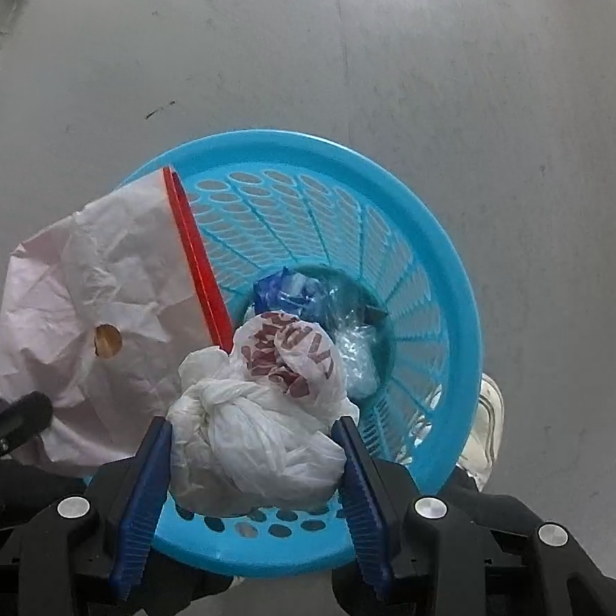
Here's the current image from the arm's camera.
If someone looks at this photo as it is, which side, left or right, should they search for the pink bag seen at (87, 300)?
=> left
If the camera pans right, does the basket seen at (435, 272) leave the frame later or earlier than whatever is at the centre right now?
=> later
